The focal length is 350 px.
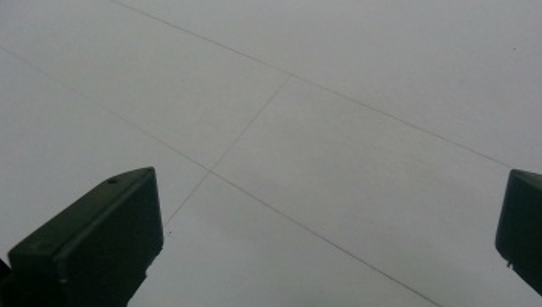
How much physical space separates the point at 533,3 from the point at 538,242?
27.1 cm

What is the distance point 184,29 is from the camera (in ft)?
0.979

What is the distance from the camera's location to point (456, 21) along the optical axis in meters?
0.259

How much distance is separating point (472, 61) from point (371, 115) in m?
0.087

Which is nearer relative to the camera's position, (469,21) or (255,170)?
(255,170)

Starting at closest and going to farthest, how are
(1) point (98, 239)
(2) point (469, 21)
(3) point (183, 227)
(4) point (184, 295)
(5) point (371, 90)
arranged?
1. (1) point (98, 239)
2. (4) point (184, 295)
3. (3) point (183, 227)
4. (5) point (371, 90)
5. (2) point (469, 21)

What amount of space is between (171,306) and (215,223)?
1.91 inches

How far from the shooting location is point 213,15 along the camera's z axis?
11.93 inches

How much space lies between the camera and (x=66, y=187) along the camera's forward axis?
232 millimetres

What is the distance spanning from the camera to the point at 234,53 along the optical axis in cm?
27.4

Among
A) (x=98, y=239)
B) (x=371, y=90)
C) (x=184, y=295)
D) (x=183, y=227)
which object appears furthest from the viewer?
(x=371, y=90)

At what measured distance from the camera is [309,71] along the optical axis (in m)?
0.254

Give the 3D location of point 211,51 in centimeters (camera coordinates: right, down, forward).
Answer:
(-4.6, -8.0, 27.9)

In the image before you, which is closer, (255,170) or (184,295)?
(184,295)

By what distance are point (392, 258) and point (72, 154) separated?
0.217 m

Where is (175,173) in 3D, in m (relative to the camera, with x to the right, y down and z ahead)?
(-0.060, 0.013, 0.225)

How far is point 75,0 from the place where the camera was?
13.52 inches

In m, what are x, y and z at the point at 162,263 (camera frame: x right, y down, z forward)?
(-0.060, 0.061, 0.195)

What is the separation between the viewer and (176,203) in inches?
8.40

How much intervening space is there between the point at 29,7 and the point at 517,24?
1.397ft

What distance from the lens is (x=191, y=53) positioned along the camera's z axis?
28.1cm

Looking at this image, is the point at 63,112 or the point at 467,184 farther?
the point at 63,112

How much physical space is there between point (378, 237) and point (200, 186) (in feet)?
0.359
